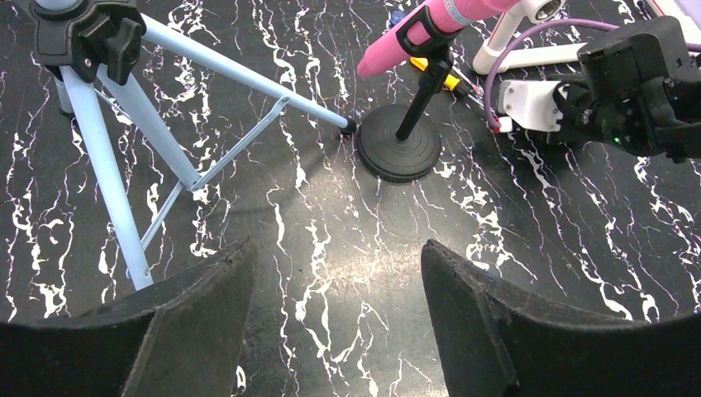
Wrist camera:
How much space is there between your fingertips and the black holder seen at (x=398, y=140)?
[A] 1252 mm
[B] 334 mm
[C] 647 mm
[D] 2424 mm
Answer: B
